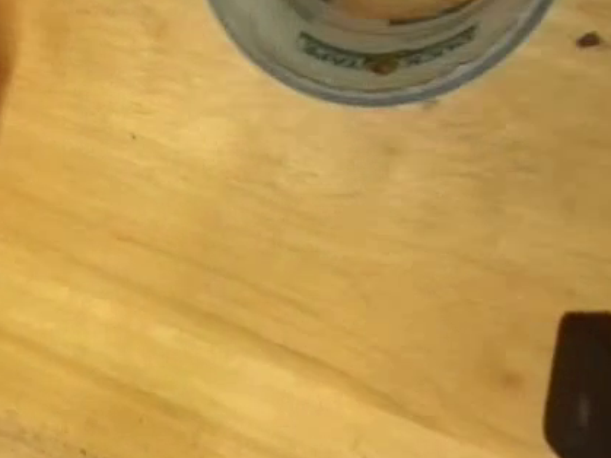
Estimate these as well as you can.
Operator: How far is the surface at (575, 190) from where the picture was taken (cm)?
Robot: Approx. 35.1 centimetres.
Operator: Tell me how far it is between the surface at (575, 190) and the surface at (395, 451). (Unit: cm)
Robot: Approx. 12.7 centimetres.
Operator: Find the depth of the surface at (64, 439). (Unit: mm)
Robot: Approx. 460 millimetres.
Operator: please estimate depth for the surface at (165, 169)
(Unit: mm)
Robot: Approx. 378 millimetres.
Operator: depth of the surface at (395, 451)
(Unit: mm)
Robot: Approx. 420 millimetres.
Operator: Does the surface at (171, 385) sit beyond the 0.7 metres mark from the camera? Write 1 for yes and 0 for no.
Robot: 0
